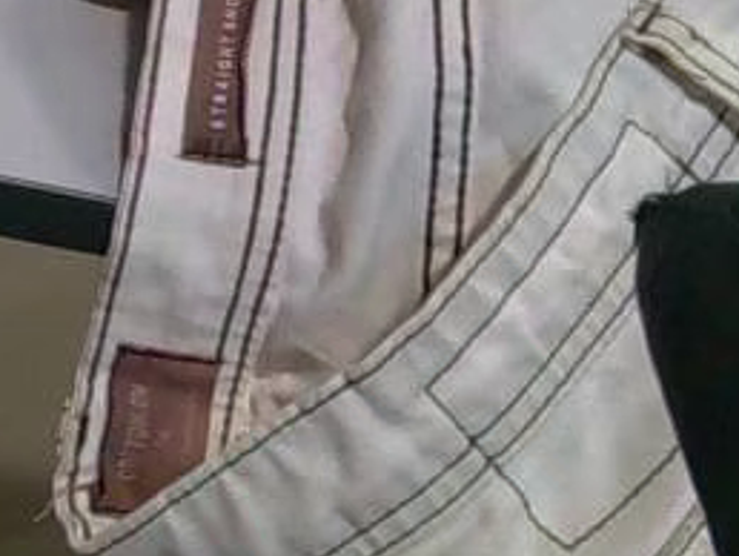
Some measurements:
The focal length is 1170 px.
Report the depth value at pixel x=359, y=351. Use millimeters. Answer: 263
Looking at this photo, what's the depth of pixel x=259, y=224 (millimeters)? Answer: 257
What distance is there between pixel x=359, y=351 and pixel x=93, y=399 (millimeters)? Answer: 60
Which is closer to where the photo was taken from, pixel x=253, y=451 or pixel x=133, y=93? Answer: pixel x=253, y=451
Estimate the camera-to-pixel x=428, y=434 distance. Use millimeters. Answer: 254
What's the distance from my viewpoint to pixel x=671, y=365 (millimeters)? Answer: 102
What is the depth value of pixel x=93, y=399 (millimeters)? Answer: 261
